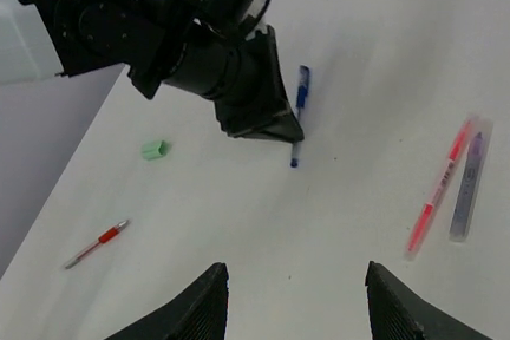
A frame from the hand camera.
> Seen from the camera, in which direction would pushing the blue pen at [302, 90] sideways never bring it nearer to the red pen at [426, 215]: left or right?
left
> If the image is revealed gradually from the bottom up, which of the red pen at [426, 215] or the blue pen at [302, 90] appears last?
the blue pen
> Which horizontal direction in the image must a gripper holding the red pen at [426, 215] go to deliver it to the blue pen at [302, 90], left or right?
left
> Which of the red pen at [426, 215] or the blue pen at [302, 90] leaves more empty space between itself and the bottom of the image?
the blue pen
